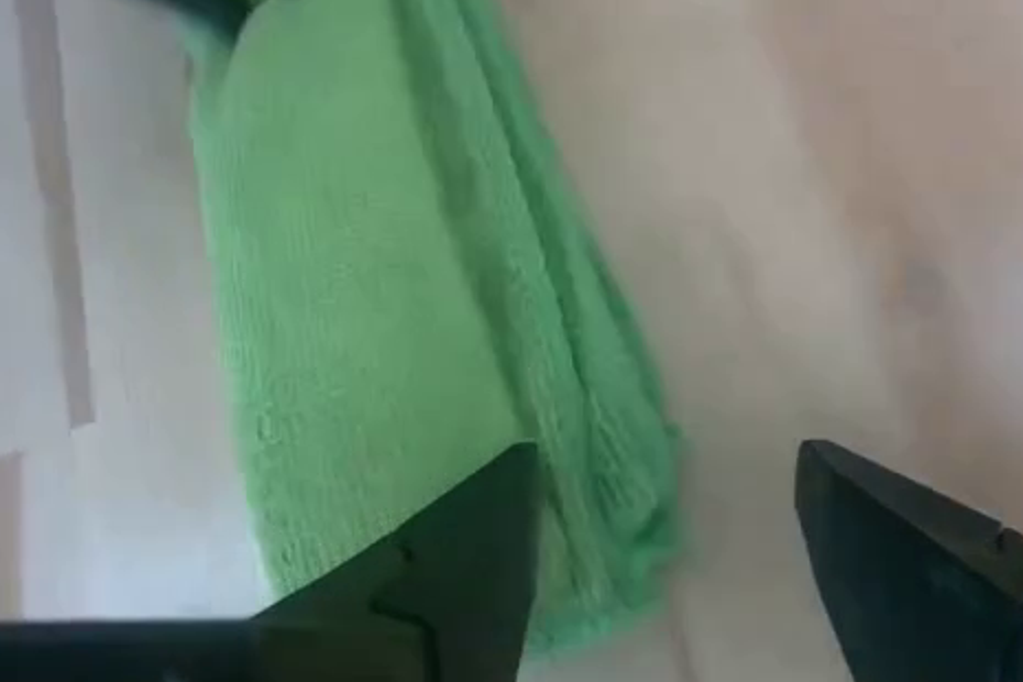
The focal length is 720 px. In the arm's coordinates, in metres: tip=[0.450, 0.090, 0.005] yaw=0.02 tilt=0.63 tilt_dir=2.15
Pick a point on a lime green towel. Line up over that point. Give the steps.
Lime green towel: at (430, 333)
Where the gripper would land: (690, 465)
Gap right in the picture ~ -0.045 m
Gap up in the picture ~ 0.024 m
Picture right, in the arm's axes = (cos(yaw), sin(yaw)) = (cos(0.02), sin(0.02)) = (1.000, 0.020)
Picture up, in the arm's axes = (-sin(yaw), cos(yaw)) = (-0.020, 1.000)
Move = gap right * picture right + gap up * picture up = -0.045 * (1.000, 0.020) + 0.024 * (-0.020, 1.000) = (-0.045, 0.023) m
Goal = tip + move = (0.450, 0.090) + (-0.045, 0.023) = (0.405, 0.113) m
Distance to move = sqrt((-0.045)**2 + 0.023**2) = 0.051 m
Lined up before the move (within 0.02 m)? 0.051 >= 0.02, so no
